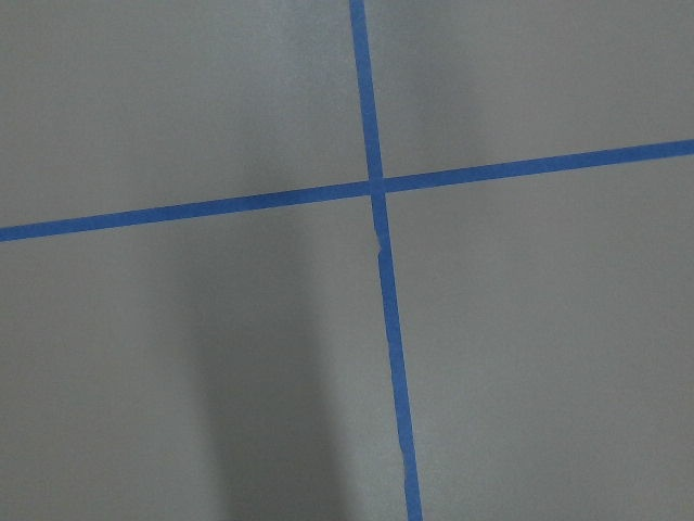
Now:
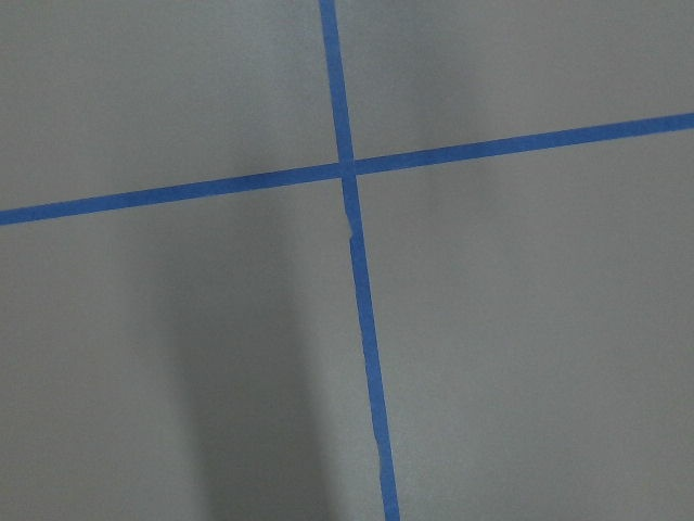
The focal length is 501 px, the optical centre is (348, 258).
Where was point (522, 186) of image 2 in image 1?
[544, 205]
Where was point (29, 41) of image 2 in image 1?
[75, 62]
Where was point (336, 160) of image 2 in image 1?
[366, 178]
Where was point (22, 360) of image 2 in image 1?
[60, 367]
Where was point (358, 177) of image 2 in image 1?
[387, 195]
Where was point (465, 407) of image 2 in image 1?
[488, 418]
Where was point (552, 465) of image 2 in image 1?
[572, 475]
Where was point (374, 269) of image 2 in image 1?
[401, 283]
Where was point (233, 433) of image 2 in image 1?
[262, 440]
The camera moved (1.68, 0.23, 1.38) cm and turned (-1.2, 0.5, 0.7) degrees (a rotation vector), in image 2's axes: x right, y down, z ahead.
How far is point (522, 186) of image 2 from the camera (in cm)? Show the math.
Same point in image 1: (544, 205)
Lens distortion: small
Corrected for the turn = (544, 205) rotated by (1.2, -0.5, -0.7) degrees = (539, 192)
Shift in x = 539 − 522 = 17 px
Pixels from centre = 539 − 348 = 191 px
Depth = (focal length × move right − pixels from centre × move ahead) ÷ shift = (501 × 1.68 − 191 × 1.38) ÷ 17 = (841.68 − 263.58) ÷ 17 = 578.1 ÷ 17 = 34.0 cm
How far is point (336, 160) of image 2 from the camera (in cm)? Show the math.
Same point in image 1: (366, 178)
Lens distortion: small
Corrected for the turn = (366, 178) rotated by (1.2, -0.5, -0.7) degrees = (361, 167)
Shift in x = 361 − 336 = 25 px
Pixels from centre = 361 − 348 = 13 px
Depth = (focal length × move right − pixels from centre × move ahead) ÷ shift = (501 × 1.68 − 13 × 1.38) ÷ 25 = (841.68 − 17.94) ÷ 25 = 823.74 ÷ 25 = 32.9 cm
